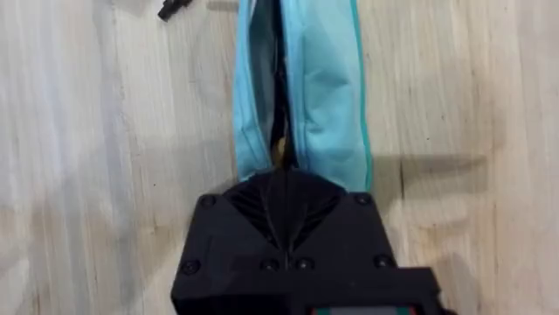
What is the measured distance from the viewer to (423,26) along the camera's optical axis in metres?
0.245

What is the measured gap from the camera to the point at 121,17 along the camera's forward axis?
278mm

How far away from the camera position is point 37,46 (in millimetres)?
289

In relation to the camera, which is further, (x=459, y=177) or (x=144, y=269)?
(x=144, y=269)

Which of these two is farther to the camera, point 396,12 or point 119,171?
point 119,171

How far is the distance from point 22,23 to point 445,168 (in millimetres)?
388

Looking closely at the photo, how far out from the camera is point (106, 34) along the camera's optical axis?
0.920 feet

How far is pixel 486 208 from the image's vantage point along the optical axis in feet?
0.795

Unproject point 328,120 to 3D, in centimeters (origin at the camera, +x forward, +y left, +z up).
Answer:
(19.1, -2.7, 1.9)

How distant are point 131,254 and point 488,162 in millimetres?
304

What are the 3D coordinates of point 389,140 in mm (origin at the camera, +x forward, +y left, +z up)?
(250, -83, 10)

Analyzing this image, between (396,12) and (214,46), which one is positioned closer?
(396,12)

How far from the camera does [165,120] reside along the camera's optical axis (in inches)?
10.83

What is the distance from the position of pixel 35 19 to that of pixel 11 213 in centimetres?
17.9

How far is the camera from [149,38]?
0.275 meters

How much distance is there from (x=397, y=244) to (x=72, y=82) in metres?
0.312

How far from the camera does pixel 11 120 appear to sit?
0.295 meters
